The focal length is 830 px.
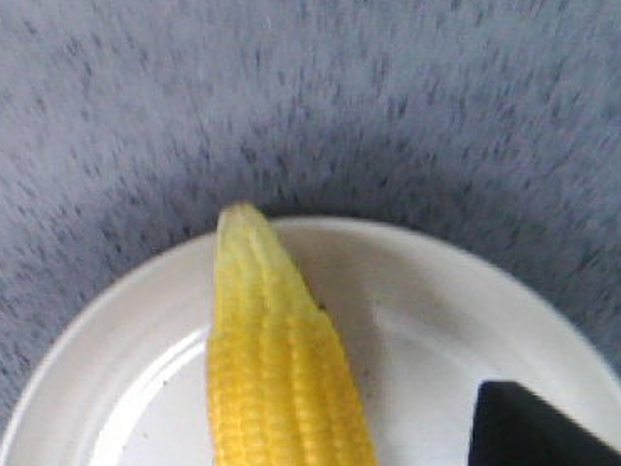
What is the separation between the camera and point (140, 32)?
0.273 metres

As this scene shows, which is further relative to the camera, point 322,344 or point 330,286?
point 330,286

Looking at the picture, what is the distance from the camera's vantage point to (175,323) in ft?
0.829

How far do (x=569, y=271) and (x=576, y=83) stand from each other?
5.8 cm

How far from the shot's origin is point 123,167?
269mm

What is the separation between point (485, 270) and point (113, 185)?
11.9cm

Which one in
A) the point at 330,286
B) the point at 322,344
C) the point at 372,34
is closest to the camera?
the point at 322,344

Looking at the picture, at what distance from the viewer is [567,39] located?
0.880 ft

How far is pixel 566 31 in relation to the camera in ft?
0.880

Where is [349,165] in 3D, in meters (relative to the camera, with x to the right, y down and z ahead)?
(0.012, -0.021, 0.267)

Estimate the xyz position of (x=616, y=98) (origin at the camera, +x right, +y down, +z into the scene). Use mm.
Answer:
(92, -41, 266)

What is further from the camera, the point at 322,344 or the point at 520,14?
the point at 520,14

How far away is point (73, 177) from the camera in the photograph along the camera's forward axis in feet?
0.885

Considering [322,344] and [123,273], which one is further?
[123,273]

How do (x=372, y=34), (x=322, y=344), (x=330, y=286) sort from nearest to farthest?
(x=322, y=344) < (x=330, y=286) < (x=372, y=34)

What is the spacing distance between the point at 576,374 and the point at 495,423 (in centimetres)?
14.1

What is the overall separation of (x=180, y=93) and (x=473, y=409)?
184mm

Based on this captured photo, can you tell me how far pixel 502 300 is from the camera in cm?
23.9

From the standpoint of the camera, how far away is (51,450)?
0.814 ft

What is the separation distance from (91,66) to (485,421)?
0.671 ft

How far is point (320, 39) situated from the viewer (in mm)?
271

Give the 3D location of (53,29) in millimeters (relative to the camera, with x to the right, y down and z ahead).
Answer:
(-86, -68, 274)

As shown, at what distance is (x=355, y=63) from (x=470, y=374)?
0.102 metres
